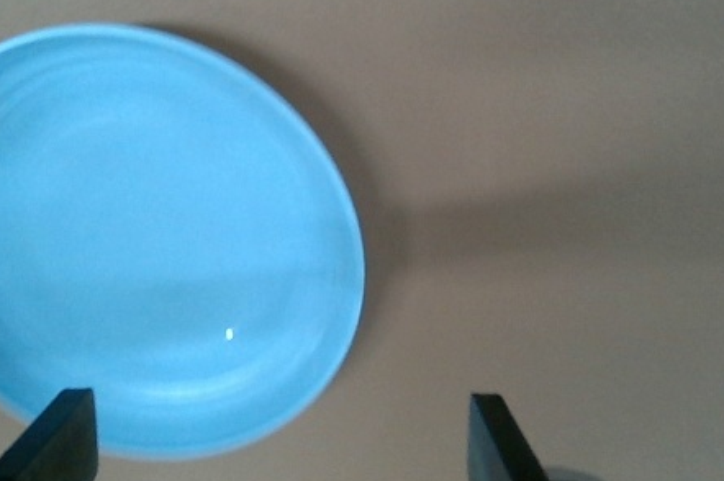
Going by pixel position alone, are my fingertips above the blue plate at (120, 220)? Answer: No.
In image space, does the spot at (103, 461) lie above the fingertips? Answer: No.
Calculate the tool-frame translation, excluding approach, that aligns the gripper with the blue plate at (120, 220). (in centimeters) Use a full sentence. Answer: To line the gripper up with the blue plate at (120, 220) in its own frame, it should move 8 cm left and 3 cm up.
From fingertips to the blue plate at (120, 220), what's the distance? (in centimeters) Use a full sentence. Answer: The distance from the fingertips to the blue plate at (120, 220) is 14 cm.
